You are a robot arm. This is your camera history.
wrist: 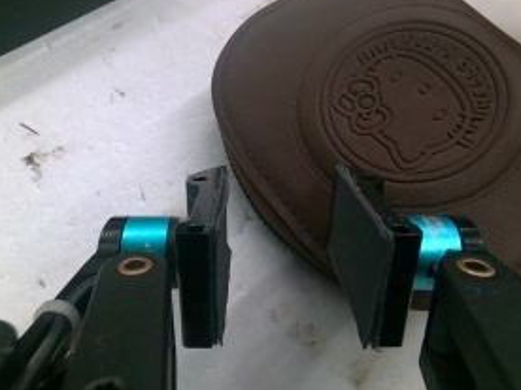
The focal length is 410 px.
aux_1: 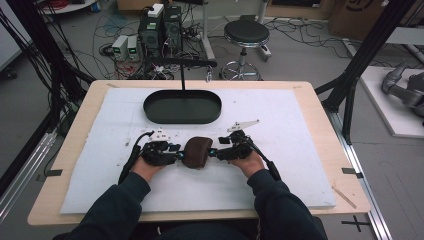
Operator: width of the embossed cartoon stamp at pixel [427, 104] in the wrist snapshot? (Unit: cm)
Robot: 4.4
